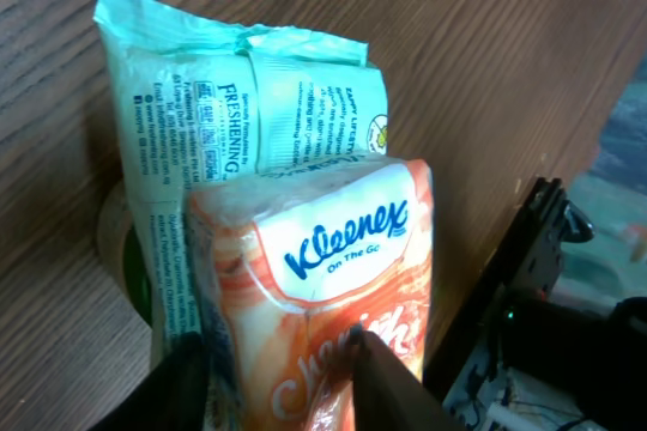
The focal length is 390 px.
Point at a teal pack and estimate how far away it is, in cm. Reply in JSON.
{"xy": [253, 99], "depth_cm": 8.8}
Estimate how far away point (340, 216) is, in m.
0.08
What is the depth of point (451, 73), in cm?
29.3
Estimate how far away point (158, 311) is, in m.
0.09
